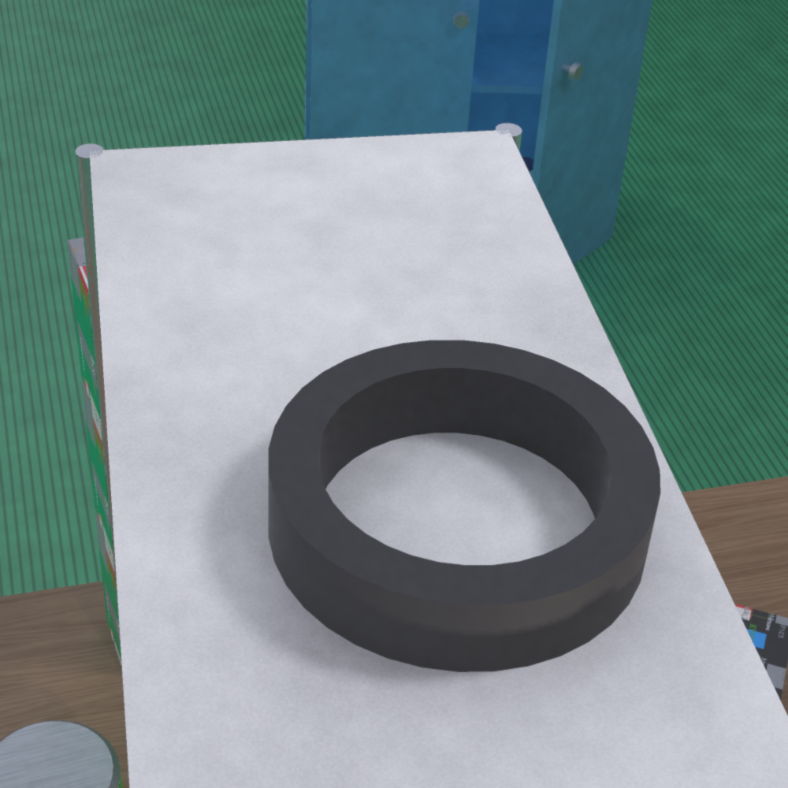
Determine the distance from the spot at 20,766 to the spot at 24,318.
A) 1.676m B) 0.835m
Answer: A
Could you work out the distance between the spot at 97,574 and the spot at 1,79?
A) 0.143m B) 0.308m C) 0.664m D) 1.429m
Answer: D
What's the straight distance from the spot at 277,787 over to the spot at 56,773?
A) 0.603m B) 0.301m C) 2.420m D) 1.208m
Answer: A
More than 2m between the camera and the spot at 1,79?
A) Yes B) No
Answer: A
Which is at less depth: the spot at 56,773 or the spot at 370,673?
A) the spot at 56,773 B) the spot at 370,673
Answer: B
